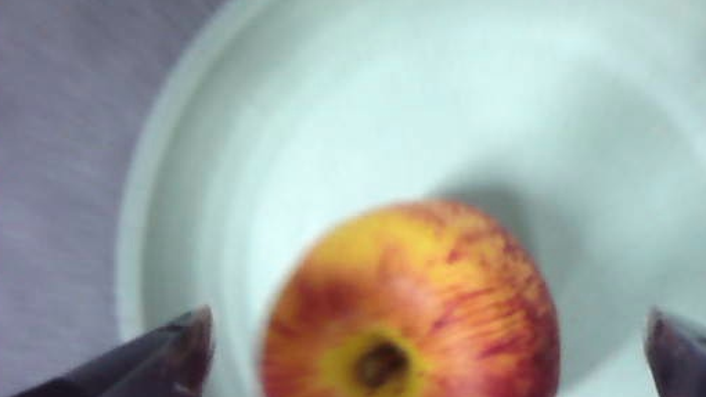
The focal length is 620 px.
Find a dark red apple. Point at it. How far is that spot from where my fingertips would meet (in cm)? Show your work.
Where the fingertips would meet: pixel (434, 323), depth: about 13.4 cm
Dark red apple: pixel (411, 350), depth: about 12.1 cm
Ahead = object depth - fingertip depth = 12.1 - 13.4 = -1.3 cm
Right of the fingertips: about -0.4 cm
Down from the fingertips: about 0.3 cm
Straight-line distance = sqrt(ahead^2 + right^2 + down^2) = sqrt((-1.3)^2 + (-0.4)^2 + 0.3^2) = 1.4 cm
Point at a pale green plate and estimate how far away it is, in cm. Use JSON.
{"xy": [647, 121], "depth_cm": 17.7}
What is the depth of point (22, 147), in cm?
21.1
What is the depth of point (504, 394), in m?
0.12
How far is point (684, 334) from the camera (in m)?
0.12
